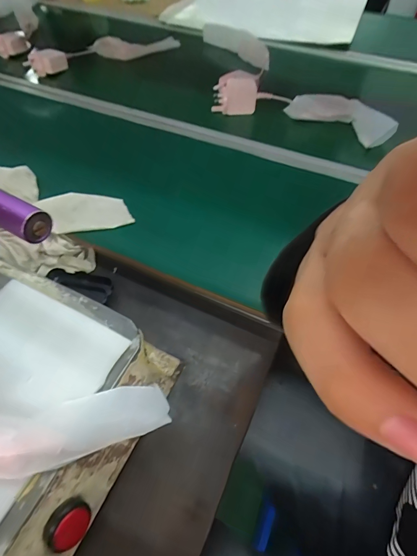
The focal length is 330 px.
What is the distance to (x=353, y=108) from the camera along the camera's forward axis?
0.64m

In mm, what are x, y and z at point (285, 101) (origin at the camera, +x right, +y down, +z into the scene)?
(155, -359, 670)

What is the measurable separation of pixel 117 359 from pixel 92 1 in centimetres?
127.1

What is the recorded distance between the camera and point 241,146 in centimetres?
62.0

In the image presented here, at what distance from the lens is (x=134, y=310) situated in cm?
50.7

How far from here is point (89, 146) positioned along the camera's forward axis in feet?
2.17

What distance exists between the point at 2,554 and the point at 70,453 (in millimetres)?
88

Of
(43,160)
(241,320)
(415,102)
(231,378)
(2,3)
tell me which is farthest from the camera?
(2,3)

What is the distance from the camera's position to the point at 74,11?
1153mm

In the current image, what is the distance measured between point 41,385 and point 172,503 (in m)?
0.20

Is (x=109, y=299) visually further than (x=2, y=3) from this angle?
No

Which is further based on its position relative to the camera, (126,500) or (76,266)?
(76,266)

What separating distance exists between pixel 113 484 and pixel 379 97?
44.14 inches

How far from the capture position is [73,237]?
535mm

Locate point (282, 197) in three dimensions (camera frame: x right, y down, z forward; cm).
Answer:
(12.3, -13.4, 54.7)

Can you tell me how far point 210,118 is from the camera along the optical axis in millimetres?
677

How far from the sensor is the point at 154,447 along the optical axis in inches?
15.60

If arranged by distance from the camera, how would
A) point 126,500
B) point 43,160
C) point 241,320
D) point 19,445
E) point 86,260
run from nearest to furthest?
point 19,445 < point 126,500 < point 241,320 < point 86,260 < point 43,160

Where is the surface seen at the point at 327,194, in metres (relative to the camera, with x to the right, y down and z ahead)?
(0.191, -0.134, 0.530)

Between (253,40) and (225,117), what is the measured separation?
260 millimetres

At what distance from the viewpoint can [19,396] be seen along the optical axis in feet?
1.13

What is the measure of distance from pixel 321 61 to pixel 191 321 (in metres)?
0.80

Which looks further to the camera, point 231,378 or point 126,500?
point 231,378
